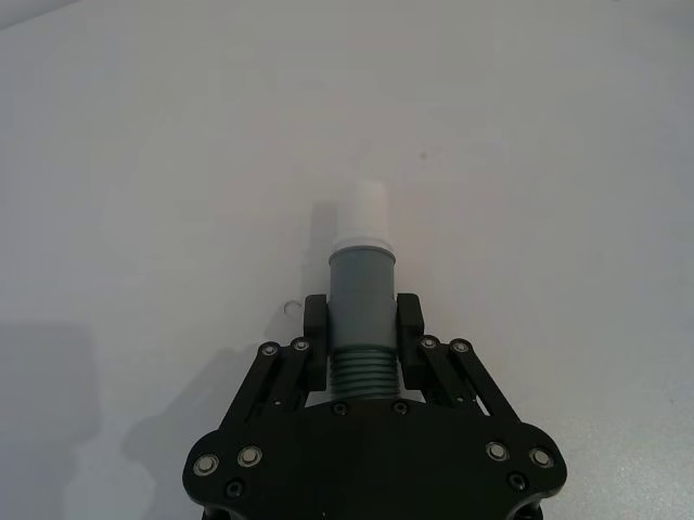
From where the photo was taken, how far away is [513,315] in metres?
0.174

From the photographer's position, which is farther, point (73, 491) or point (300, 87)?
point (300, 87)

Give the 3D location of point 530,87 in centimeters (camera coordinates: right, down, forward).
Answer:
(9.9, -9.4, 22.7)

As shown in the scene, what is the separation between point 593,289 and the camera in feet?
0.588

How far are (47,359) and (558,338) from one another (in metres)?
0.215

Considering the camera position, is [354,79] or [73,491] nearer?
[73,491]

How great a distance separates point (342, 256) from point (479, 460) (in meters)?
0.089

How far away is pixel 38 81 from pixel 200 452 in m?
0.265

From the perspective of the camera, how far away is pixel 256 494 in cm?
9.1

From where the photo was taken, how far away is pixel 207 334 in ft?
0.606

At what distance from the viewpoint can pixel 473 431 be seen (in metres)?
0.104

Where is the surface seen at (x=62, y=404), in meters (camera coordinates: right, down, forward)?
(-0.117, 0.059, 0.175)

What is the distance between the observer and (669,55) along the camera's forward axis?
0.228 meters

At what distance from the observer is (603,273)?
18.3cm

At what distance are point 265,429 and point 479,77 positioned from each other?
8.21 inches

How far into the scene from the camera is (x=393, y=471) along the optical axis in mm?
95

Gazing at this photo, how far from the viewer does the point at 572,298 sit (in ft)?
0.582

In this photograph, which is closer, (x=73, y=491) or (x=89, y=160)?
(x=73, y=491)

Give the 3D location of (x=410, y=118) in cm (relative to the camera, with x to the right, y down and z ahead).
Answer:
(3.3, -7.4, 22.0)

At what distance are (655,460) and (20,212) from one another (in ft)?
0.986

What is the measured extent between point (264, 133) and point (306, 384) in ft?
0.454
